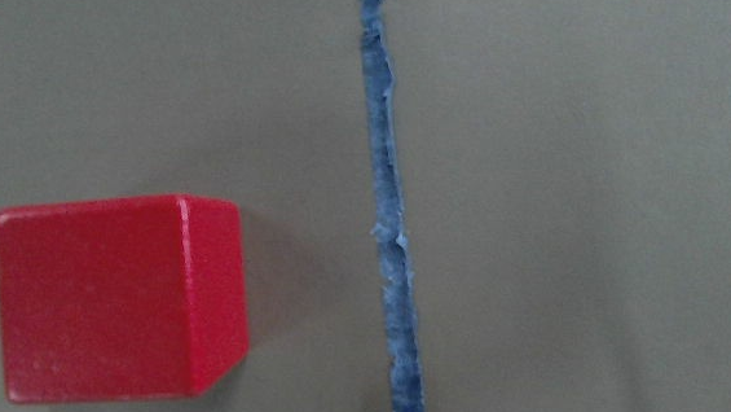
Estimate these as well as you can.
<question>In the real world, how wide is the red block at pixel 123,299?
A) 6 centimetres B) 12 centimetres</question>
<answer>A) 6 centimetres</answer>
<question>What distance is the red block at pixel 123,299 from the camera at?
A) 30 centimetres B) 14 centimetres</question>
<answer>B) 14 centimetres</answer>
